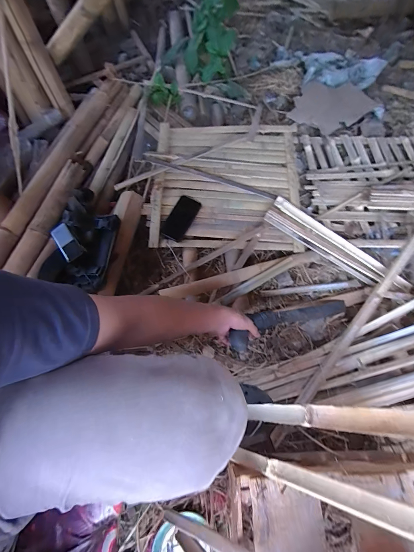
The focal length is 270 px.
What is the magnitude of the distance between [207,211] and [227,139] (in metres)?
0.286

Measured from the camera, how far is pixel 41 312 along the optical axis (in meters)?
0.245

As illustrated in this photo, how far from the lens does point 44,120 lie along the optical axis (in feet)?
3.450

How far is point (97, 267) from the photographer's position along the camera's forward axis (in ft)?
2.513

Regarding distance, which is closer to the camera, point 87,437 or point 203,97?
point 87,437

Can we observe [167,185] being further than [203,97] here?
No

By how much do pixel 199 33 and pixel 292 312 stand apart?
1.312m

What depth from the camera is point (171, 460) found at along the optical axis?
220 mm

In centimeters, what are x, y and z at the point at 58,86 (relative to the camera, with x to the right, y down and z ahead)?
(-55.0, -70.2, 101.3)

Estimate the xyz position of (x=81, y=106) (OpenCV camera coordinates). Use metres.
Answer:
(-0.494, -0.671, 1.083)

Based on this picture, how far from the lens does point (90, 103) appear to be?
3.534 feet

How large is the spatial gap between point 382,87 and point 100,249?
1.555m

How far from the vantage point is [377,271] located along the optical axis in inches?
33.15

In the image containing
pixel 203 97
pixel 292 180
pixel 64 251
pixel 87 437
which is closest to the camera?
pixel 87 437

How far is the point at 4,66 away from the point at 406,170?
1.484 m

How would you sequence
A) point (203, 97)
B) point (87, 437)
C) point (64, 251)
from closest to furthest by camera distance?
point (87, 437), point (64, 251), point (203, 97)

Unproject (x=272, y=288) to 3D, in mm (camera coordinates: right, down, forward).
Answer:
(208, 39, 874)

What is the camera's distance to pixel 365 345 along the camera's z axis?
0.728 meters

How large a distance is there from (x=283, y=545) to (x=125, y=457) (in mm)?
274

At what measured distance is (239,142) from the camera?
97.1 cm

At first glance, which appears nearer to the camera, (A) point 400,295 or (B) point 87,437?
(B) point 87,437

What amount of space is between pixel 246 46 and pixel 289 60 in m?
0.311

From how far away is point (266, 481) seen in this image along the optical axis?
368mm
